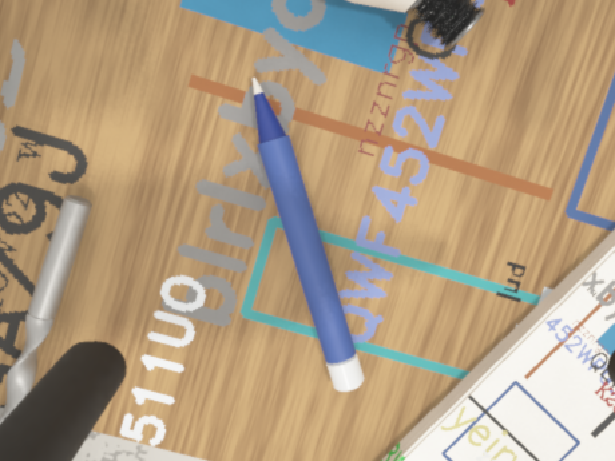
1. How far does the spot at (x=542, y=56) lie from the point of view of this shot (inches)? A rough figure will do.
8in.
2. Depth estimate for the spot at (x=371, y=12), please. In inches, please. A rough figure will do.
8in.
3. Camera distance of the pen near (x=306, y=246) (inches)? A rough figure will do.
8in.
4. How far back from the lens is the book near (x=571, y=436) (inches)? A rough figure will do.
9in.
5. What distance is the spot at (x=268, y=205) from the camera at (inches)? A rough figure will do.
8in.
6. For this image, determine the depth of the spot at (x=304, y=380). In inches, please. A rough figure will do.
9in.
